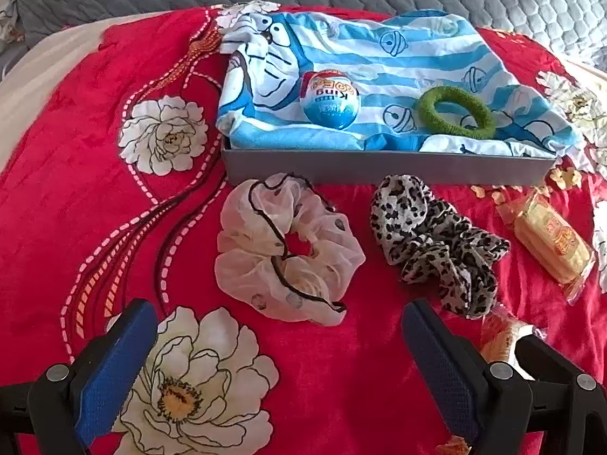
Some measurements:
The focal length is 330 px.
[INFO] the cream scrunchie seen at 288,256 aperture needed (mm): 82
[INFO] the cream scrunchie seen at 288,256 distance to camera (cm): 18.7
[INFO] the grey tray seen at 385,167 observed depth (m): 0.240
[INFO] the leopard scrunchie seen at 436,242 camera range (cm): 19.7
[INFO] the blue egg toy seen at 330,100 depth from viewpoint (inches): 10.0
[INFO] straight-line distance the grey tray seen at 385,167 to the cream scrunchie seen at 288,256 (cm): 10.8
